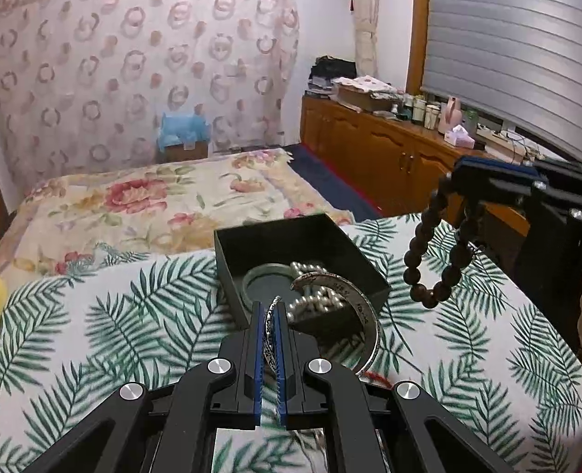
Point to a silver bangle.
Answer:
(365,317)

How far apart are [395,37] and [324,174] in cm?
138.4

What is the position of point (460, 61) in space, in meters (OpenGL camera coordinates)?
(1.118, 1.113, -1.318)

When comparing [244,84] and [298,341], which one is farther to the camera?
[244,84]

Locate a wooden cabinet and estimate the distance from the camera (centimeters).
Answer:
[383,152], 156.7 centimeters

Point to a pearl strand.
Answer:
(314,302)

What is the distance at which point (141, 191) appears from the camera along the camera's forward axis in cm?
102.9

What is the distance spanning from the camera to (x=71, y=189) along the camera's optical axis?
0.954 meters

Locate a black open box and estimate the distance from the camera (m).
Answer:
(265, 239), 0.301 m

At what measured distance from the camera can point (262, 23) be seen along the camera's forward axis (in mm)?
1634

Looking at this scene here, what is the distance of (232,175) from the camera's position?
3.979 feet

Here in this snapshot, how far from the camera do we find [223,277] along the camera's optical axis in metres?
0.262

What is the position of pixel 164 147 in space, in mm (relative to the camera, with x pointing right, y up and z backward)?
(-841, 602, -1693)

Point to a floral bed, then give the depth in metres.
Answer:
(159, 203), 0.973 metres

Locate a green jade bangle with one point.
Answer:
[266,283]

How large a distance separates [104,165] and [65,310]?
1890 mm

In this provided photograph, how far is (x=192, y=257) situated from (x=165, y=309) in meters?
0.078

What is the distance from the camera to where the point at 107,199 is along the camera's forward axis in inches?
37.52

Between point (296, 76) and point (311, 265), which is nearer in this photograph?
point (311, 265)

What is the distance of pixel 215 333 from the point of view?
242 mm

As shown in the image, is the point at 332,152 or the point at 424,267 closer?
the point at 424,267

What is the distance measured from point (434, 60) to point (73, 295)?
2.170m

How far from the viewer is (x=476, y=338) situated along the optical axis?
256mm
